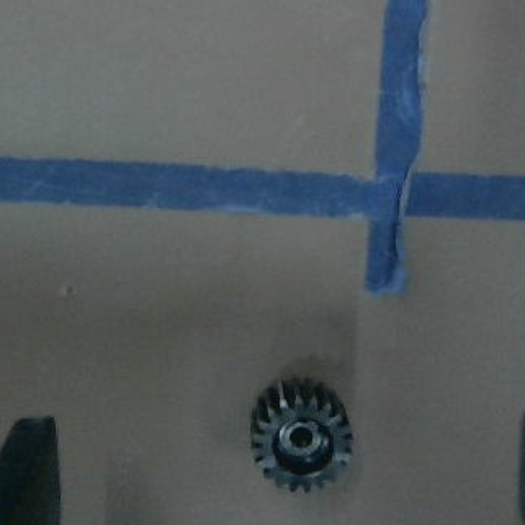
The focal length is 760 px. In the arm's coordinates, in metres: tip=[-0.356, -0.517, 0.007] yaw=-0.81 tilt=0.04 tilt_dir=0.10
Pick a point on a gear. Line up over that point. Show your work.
Gear: at (298, 421)
Where the gripper would land: (281, 419)
Error right in the picture ≈ 0.004 m
Error up in the picture ≈ -0.001 m
Picture right, in the arm's axes = (cos(yaw), sin(yaw)) = (cos(-0.81), sin(-0.81)) = (0.689, -0.724)
Picture up, in the arm's axes = (-sin(yaw), cos(yaw)) = (0.724, 0.689)
Move = error right * picture right + error up * picture up = 0.004 * (0.689, -0.724) + (-0.001) * (0.724, 0.689) = (0.002, -0.004) m
Goal = tip + move = (-0.356, -0.517) + (0.002, -0.004) = (-0.354, -0.521) m
Distance to move = sqrt(0.002^2 + (-0.004)^2) = 0.004 m
Lined up before moving (within 0.02 m)? 0.004 < 0.02, so yes
